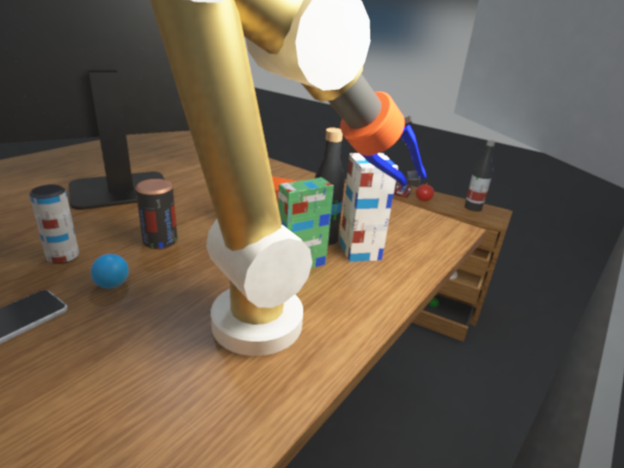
Looking through the camera, the ball at pixel (x=109, y=271) is about 68.4 centimetres away.
The distance of the ball at pixel (x=109, y=271) from the surface at (x=30, y=223) is about 33.7 centimetres.
Ranking the surface at (x=245, y=219) and the can at pixel (x=54, y=223) by depth, the farther comes out as the can at pixel (x=54, y=223).
The picture puts the box at pixel (x=308, y=214) at a depth of 74.8 centimetres.
The surface at (x=360, y=284) and the surface at (x=27, y=209) differ in depth, and the closer of them is the surface at (x=360, y=284).
Measured from the camera, the surface at (x=285, y=215) is 73.4 centimetres away.
